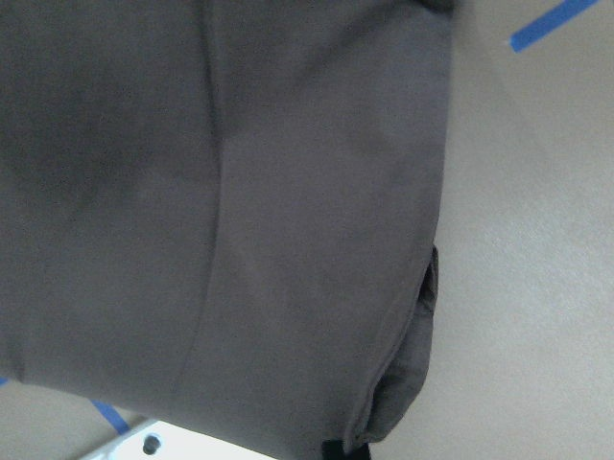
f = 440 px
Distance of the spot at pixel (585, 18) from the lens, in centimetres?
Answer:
23.2 centimetres.
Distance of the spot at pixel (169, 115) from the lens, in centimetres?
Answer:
25.3 centimetres.
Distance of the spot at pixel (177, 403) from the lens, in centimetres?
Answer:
26.5 centimetres.
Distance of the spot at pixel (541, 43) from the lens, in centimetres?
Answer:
23.5 centimetres.
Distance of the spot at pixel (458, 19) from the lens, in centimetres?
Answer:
23.6 centimetres.
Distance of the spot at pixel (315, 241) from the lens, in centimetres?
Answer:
24.7 centimetres.
